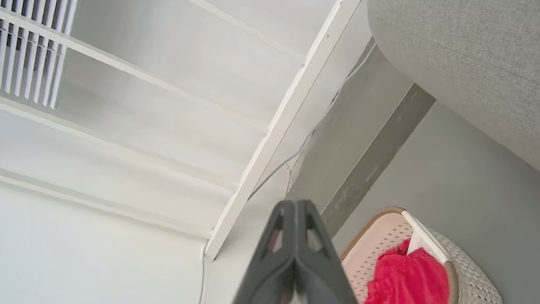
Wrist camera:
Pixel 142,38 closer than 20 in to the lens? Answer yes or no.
no

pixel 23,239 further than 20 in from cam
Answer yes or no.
yes

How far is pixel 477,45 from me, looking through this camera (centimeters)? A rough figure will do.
24 cm

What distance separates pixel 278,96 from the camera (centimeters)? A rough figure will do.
105 cm

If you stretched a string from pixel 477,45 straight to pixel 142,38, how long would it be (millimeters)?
872 mm

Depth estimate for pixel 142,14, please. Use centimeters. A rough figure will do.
91 cm

